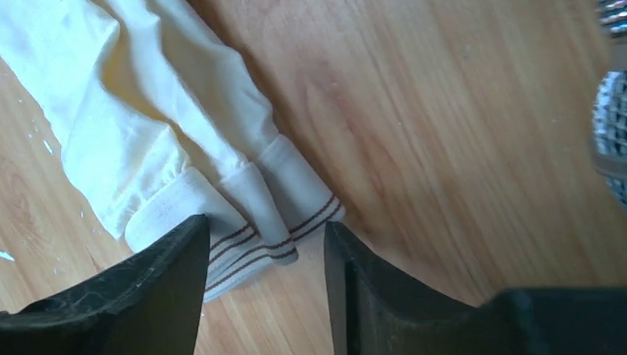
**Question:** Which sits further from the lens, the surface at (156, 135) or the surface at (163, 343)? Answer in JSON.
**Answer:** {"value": "surface at (156, 135)"}

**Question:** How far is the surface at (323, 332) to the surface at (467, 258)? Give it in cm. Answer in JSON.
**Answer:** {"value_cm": 6.8}

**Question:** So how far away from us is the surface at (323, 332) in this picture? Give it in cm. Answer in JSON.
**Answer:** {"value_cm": 17.7}

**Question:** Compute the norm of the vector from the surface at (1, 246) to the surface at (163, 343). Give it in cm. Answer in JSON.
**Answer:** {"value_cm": 23.1}

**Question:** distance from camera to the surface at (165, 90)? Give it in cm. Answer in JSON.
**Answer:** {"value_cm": 14.0}

